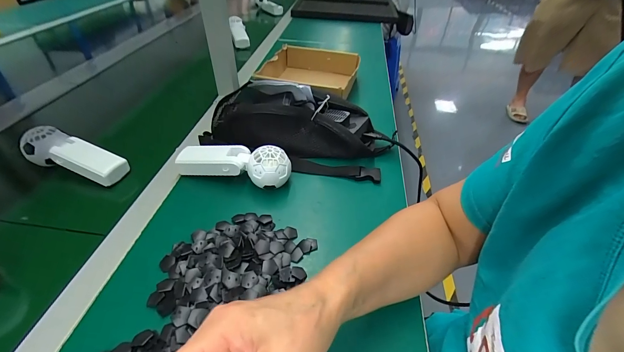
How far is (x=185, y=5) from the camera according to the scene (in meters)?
2.408

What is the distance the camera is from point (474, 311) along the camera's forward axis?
28.0cm

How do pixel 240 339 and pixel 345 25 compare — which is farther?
pixel 345 25

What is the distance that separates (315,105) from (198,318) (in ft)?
1.183

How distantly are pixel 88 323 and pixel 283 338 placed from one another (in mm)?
249

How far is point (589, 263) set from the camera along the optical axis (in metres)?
0.165

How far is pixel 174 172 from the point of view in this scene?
0.449 metres

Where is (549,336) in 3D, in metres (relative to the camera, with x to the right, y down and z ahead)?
(0.144, 0.098, 0.178)

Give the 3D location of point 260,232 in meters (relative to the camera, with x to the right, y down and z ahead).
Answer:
(-0.067, 0.073, 0.381)

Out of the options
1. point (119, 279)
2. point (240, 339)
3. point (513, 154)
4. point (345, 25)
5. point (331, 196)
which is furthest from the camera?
point (345, 25)

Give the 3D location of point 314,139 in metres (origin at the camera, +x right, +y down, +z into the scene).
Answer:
(0.005, -0.060, 0.484)

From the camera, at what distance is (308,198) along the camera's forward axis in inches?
17.06

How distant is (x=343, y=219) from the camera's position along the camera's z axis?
417 mm

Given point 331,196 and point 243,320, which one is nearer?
point 243,320

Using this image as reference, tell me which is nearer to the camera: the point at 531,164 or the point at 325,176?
the point at 531,164

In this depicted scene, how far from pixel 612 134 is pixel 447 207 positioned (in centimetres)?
15.3

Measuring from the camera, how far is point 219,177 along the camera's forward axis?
1.455ft

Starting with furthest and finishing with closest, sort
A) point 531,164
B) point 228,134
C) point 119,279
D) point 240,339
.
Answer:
1. point 228,134
2. point 119,279
3. point 531,164
4. point 240,339

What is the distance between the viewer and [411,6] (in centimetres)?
213.7

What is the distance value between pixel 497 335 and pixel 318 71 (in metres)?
0.706

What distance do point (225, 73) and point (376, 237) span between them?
19.84 inches

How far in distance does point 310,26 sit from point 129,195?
3.206 ft

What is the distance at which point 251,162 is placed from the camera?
0.418m
